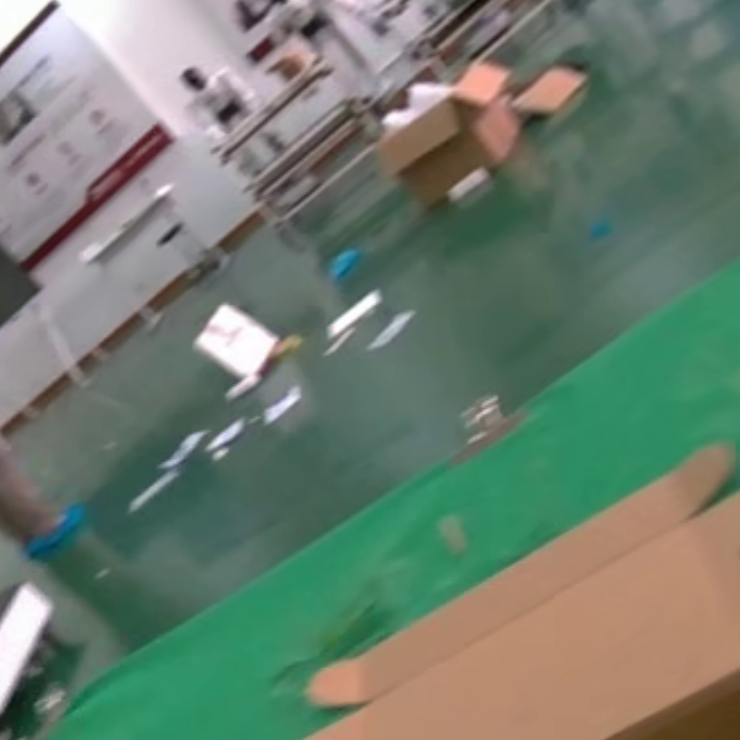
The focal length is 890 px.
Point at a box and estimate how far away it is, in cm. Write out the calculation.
Location: (465, 136)
Endpoints: (402, 181), (506, 98)
Span in pixels = sqrt((506 - 402)^2 + (181 - 98)^2) = 133 px
Actual span: about 62.6 cm
Depth = focal length * actual span / span in pixels = 890 * 62.6 / 133 = 418.9 cm
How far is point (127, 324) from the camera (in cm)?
774.2
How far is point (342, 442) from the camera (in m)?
3.10
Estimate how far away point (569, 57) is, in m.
5.12
